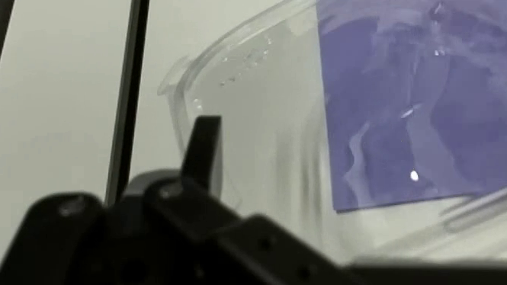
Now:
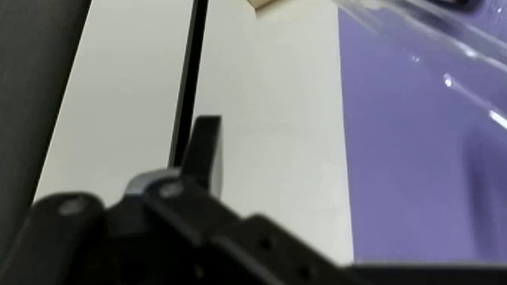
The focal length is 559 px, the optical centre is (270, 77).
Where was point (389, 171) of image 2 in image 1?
[368, 38]
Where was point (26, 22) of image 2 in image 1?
out of view
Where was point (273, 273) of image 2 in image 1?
on the gripper
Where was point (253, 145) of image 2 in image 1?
[214, 28]
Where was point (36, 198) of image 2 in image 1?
out of view
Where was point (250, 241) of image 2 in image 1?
on the gripper
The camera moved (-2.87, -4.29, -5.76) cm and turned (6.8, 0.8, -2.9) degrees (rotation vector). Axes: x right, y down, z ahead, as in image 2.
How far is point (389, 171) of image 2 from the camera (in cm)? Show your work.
Same point in image 1: (368, 38)
Lens distortion: small
With the camera's turn undone = (368, 38) rotated by (-6.8, -0.8, 2.9) degrees = (360, 109)
Parallax in y = 109 − 171 = -62 px
Pixels from centre = 109 − 77 = 32 px
Depth = (focal length × move down − pixels from centre × move ahead) ÷ parallax = (559 × (-4.29) − 32 × (-5.76)) ÷ (-62) = (-2398.11 − (-184.32)) ÷ (-62) = -2213.79 ÷ (-62) = 35.7 cm
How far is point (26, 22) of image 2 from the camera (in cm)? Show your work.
Same point in image 1: out of view, so can't triangulate
Depth ≈ 60.0 cm
